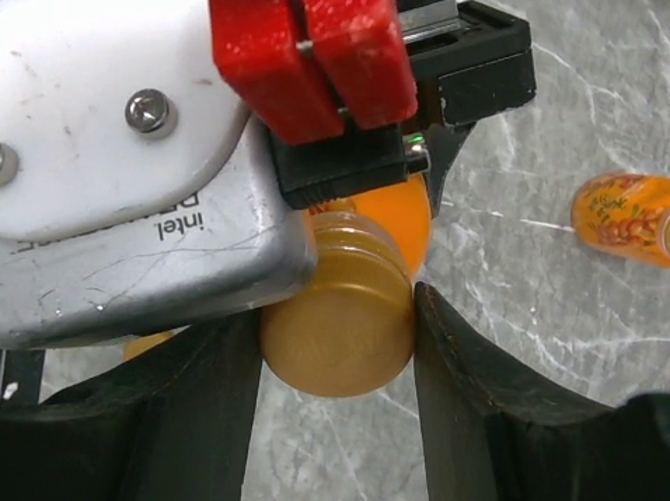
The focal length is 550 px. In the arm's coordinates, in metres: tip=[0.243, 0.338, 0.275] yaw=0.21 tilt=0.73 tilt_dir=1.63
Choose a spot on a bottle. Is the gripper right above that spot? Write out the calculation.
Bottle: pixel (649, 219)
Going straight down, the gripper lands at: (337, 297)
Gap right in the image ≈ 0.214 m
Gap up in the image ≈ -0.006 m (as if seen from straight overhead; perspective puts the point's pixel above the landing spot)
Image right, in the arm's axes = (cos(yaw), sin(yaw)) = (cos(0.21), sin(0.21)) = (0.978, 0.208)
Image up, in the arm's axes = (-sin(yaw), cos(yaw)) = (-0.208, 0.978)
Move = gap right * image right + gap up * image up = 0.214 * (0.978, 0.208) + (-0.006) * (-0.208, 0.978) = (0.211, 0.039) m
Target = tip + move = (0.243, 0.338) + (0.211, 0.039) = (0.454, 0.377) m
Distance to move = sqrt(0.211^2 + 0.039^2) = 0.215 m
Lined up (within 0.02 m)? 0.215 >= 0.02, so no
